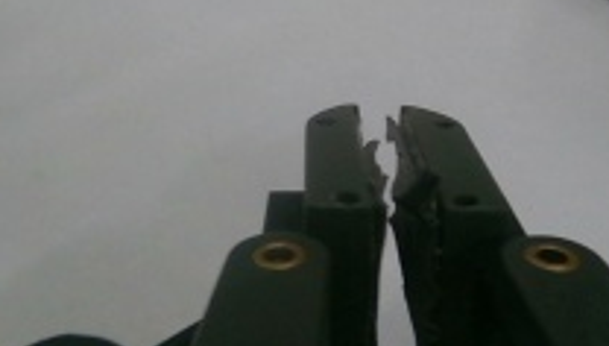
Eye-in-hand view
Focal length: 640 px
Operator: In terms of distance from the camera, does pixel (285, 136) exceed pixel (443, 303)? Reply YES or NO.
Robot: YES
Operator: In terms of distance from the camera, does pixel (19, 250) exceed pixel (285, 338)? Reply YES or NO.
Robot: YES
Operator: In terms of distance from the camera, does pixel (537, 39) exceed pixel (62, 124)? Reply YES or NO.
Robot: YES
